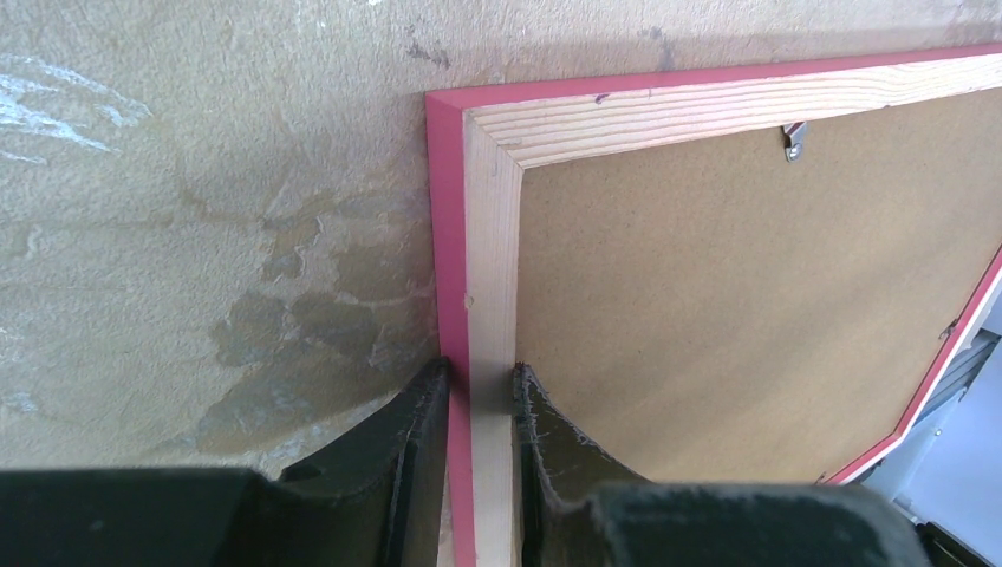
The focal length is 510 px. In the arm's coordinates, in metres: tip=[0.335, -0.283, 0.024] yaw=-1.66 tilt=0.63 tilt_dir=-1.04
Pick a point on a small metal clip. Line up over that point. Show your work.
Small metal clip: at (794, 130)
Where the gripper would land: (470, 359)
Error right in the picture ≈ 0.111 m
Error up in the picture ≈ 0.060 m
Picture right, in the arm's axes = (cos(yaw), sin(yaw)) = (cos(-1.66), sin(-1.66)) = (-0.089, -0.996)
Picture up, in the arm's axes = (-sin(yaw), cos(yaw)) = (0.996, -0.089)
Move = error right * picture right + error up * picture up = 0.111 * (-0.089, -0.996) + 0.060 * (0.996, -0.089) = (0.050, -0.116) m
Goal = tip + move = (0.335, -0.283) + (0.050, -0.116) = (0.385, -0.399) m
Length of the move = sqrt(0.050^2 + (-0.116)^2) = 0.126 m
Lined up to begin with (within 0.02 m)? 0.126 >= 0.02, so no
